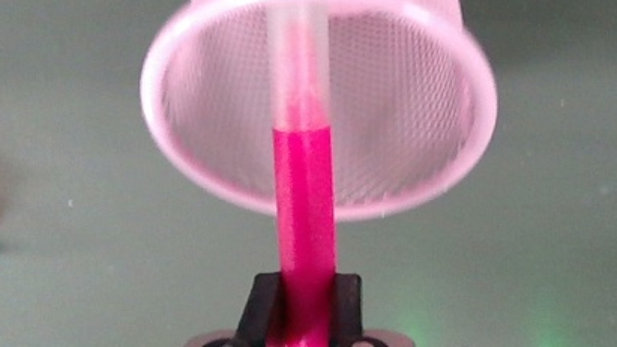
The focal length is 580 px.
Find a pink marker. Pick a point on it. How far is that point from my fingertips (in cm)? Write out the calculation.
Where the fingertips would meet: pixel (308, 333), depth ≈ 16.4 cm
Pink marker: pixel (303, 227), depth ≈ 14.4 cm
Forward = object depth − fingertip depth = 14.4 − 16.4 = -2.0 cm
Right of the fingertips ≈ 0.0 cm
Down from the fingertips ≈ -3.4 cm
Total distance = √(forward² + right² + down²) = √((-2.0)² + 0.0² + (-3.4)²) = 3.9 cm
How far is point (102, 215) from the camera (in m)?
0.373
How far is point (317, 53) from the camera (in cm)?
13.7
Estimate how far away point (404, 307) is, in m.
0.461
